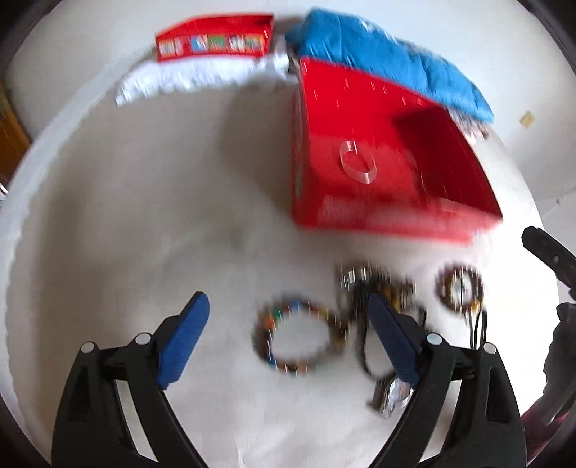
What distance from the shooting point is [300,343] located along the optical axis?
0.151 m

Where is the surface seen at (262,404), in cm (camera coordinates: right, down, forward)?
(-2.0, 12.2, 12.6)

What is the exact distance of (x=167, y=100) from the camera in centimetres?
25.1

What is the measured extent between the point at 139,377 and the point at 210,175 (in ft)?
0.621

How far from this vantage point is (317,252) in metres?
0.184

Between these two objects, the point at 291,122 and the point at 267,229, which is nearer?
the point at 267,229

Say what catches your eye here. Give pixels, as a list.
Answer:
- brown bead ring (459, 290)
- beaded bracelet (298, 338)

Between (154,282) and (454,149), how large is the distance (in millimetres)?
409

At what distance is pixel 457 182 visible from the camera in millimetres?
249

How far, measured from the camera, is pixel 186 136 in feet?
0.723

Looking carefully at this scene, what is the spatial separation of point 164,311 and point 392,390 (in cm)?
19.6

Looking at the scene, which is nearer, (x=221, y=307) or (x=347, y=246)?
(x=221, y=307)

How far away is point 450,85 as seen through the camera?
10.66 inches

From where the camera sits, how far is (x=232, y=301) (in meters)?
0.156

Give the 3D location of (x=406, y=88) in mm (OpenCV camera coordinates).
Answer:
(182, -230, 250)

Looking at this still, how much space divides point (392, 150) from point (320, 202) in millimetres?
193

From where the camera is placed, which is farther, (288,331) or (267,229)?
(267,229)

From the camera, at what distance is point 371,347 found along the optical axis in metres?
0.156
